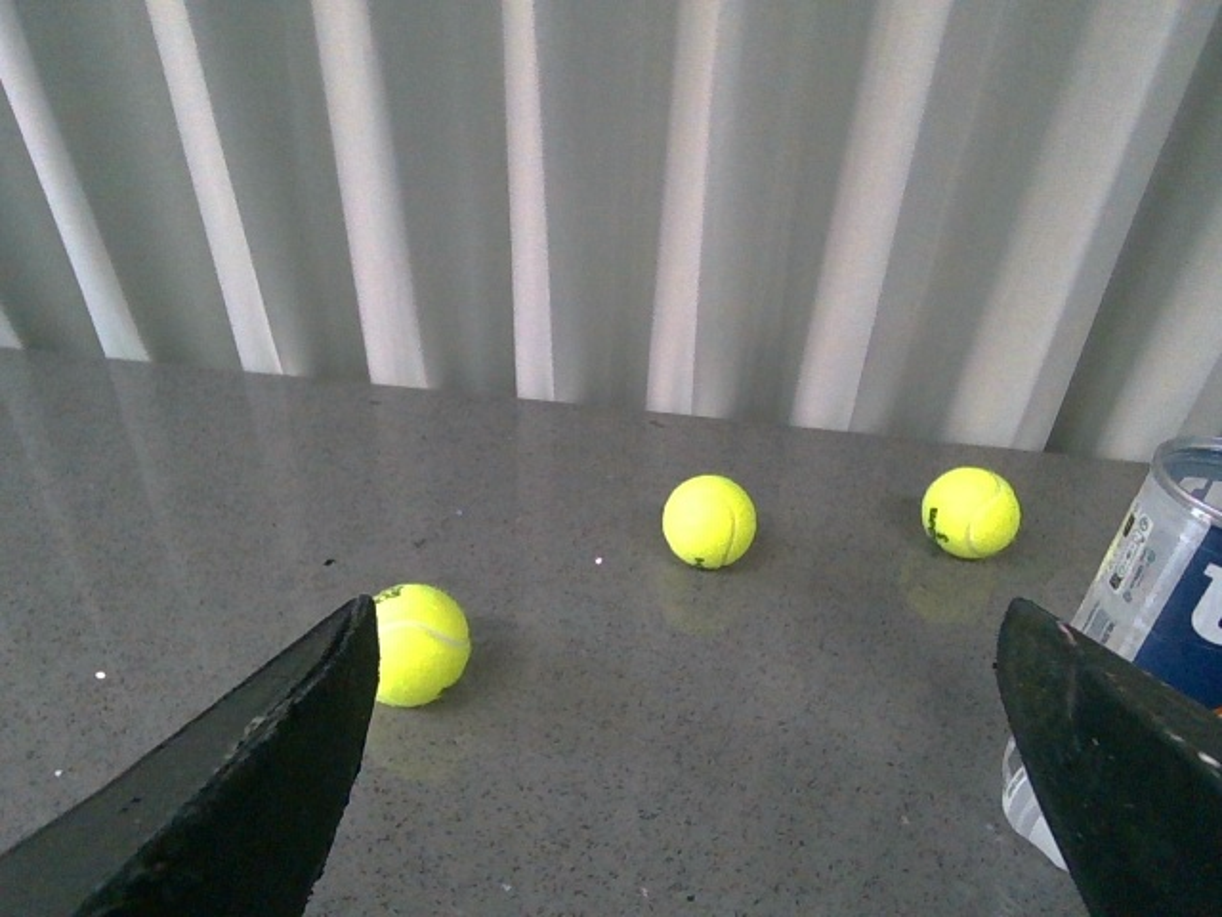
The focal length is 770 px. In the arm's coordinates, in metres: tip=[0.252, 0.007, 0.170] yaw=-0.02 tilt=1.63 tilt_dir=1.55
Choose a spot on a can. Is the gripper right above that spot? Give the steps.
Can: pixel (1154, 595)
Going straight down, the gripper lands: below the image
Gap right in the image: about 0.209 m
Gap up in the image: about 0.162 m
Image right, in the arm's axes = (cos(yaw), sin(yaw)) = (cos(-0.02), sin(-0.02)) = (1.000, -0.020)
Image up, in the arm's axes = (-sin(yaw), cos(yaw)) = (0.020, 1.000)
Move = gap right * image right + gap up * image up = 0.209 * (1.000, -0.020) + 0.162 * (0.020, 1.000) = (0.212, 0.158) m
Target = tip + move = (0.252, 0.007) + (0.212, 0.158) = (0.464, 0.165) m
Length of the move = sqrt(0.212^2 + 0.158^2) = 0.264 m
Lined up (within 0.02 m)? 0.264 >= 0.02, so no
